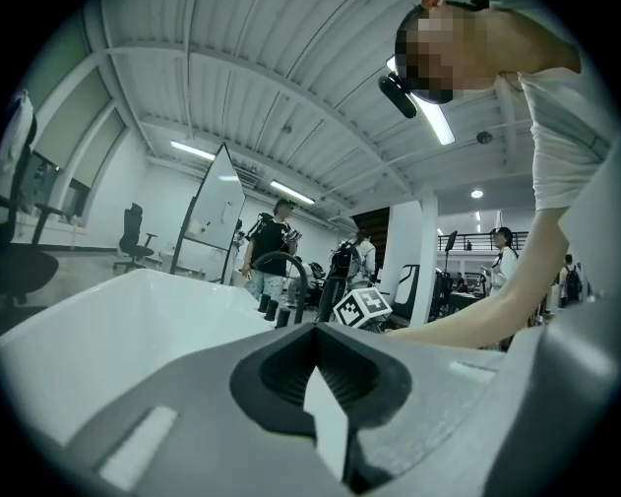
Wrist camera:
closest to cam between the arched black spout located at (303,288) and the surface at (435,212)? That would be the arched black spout located at (303,288).
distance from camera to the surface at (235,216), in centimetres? The camera is 191.2 centimetres from the surface at (235,216).
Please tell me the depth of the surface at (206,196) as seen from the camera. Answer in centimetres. It's about 104.8 centimetres away.
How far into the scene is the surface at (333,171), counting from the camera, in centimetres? Approximately 283.0 centimetres.
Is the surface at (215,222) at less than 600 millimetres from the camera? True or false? false
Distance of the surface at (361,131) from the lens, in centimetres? Around 172.1 centimetres.
